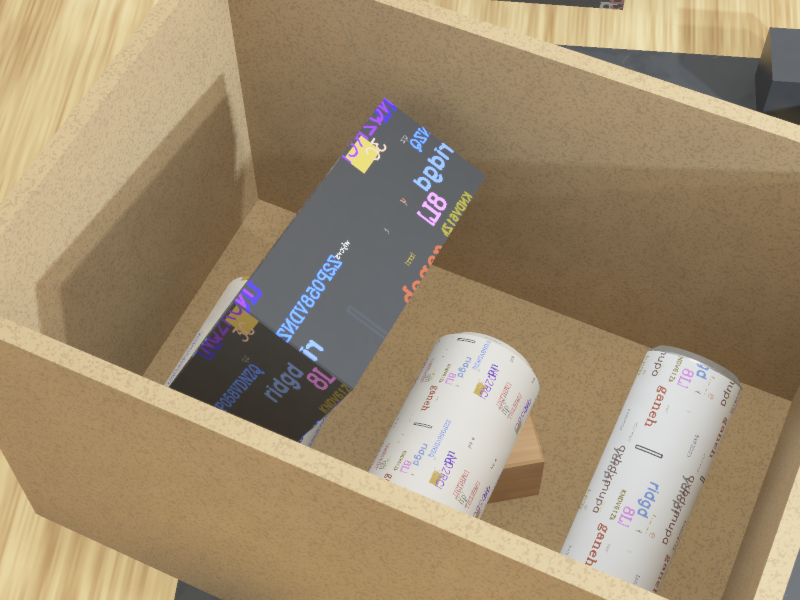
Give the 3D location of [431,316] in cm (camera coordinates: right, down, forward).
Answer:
(2.0, 1.0, 85.7)

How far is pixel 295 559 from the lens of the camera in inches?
25.73

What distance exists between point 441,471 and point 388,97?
8.41 inches

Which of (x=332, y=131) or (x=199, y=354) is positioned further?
(x=332, y=131)

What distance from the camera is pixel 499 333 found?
850 millimetres

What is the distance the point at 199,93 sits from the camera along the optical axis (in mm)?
767

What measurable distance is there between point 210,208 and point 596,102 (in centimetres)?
26.3

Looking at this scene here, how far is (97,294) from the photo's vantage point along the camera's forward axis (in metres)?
0.739

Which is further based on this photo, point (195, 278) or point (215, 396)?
point (195, 278)

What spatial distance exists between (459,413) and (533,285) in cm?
16.9

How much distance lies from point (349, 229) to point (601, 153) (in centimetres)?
14.5

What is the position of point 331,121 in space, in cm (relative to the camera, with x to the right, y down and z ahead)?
(-4.0, -10.4, 80.4)

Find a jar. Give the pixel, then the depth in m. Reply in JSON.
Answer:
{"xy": [459, 422], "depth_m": 0.696}

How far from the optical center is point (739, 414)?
818mm

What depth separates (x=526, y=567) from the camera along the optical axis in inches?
21.25

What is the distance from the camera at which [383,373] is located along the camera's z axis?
835 millimetres

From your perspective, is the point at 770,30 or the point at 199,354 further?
the point at 770,30

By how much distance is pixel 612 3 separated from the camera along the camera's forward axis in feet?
3.275
